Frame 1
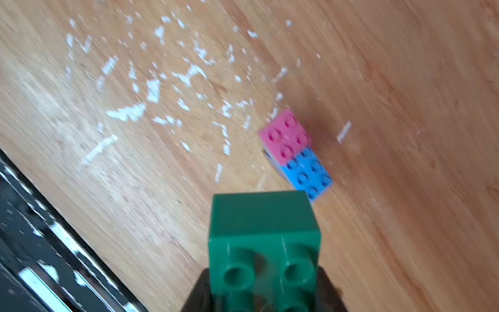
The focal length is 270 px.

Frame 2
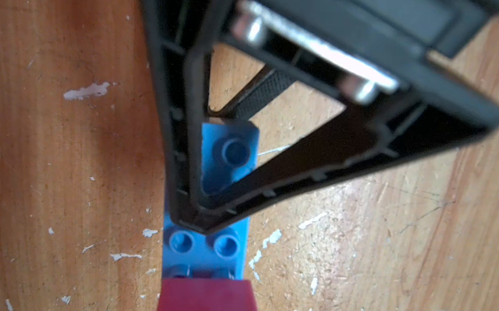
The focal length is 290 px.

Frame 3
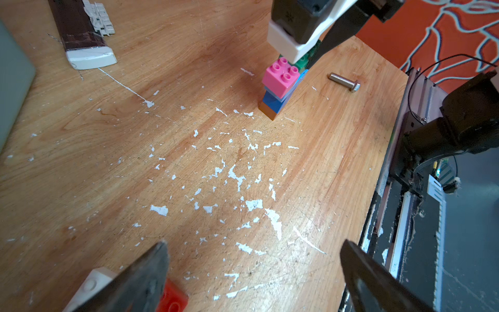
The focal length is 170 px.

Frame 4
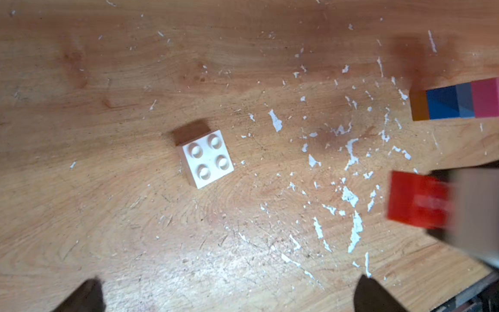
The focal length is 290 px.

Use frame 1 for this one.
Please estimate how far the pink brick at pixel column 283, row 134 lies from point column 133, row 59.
Going straight from the pink brick at pixel column 283, row 134 to point column 133, row 59 covers 178 millimeters.

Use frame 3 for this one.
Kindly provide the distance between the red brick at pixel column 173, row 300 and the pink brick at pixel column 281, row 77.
The straight-line distance between the red brick at pixel column 173, row 300 and the pink brick at pixel column 281, row 77 is 237 millimeters.

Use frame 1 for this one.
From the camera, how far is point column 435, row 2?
Seen from the camera, point column 435, row 2 lies at a depth of 313 millimeters.

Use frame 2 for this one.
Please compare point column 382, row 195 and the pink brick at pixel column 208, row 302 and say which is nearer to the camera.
In the depth comparison of point column 382, row 195 and the pink brick at pixel column 208, row 302, the closer one is the pink brick at pixel column 208, row 302.

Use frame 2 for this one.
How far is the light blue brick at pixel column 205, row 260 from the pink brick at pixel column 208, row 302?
The 3D distance between the light blue brick at pixel column 205, row 260 and the pink brick at pixel column 208, row 302 comes to 17 millimeters.

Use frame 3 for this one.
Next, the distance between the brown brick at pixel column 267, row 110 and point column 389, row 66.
As the crow flies, the brown brick at pixel column 267, row 110 to point column 389, row 66 is 435 millimeters.

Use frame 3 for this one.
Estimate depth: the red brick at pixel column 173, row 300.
From where the picture was taken, the red brick at pixel column 173, row 300 is about 155 millimeters away.

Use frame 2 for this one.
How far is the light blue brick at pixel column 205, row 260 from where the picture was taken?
The light blue brick at pixel column 205, row 260 lies at roughly 100 millimeters from the camera.

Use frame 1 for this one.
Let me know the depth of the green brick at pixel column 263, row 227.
The image puts the green brick at pixel column 263, row 227 at a depth of 77 millimeters.

